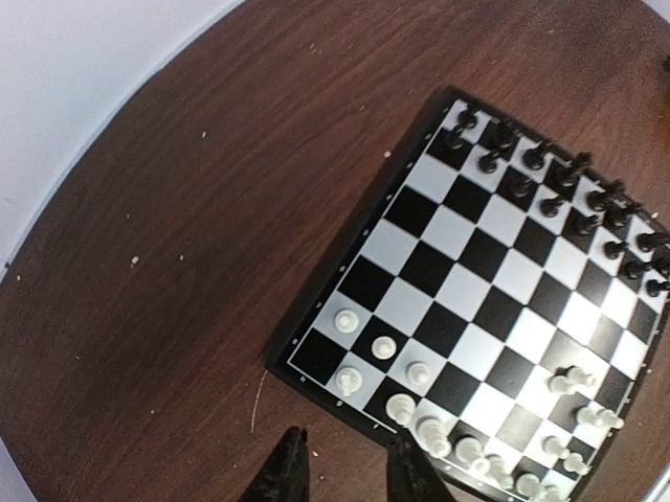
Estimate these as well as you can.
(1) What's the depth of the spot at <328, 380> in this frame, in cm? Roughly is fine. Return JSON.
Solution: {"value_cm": 24}
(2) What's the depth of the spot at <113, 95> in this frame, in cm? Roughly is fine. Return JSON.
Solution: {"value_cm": 33}
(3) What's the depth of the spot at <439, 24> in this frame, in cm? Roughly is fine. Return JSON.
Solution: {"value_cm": 31}
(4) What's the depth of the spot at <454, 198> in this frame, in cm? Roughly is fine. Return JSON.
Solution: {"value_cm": 26}
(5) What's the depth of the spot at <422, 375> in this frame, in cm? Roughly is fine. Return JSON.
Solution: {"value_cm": 23}
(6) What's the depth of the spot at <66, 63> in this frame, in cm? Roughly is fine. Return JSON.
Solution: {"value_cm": 26}
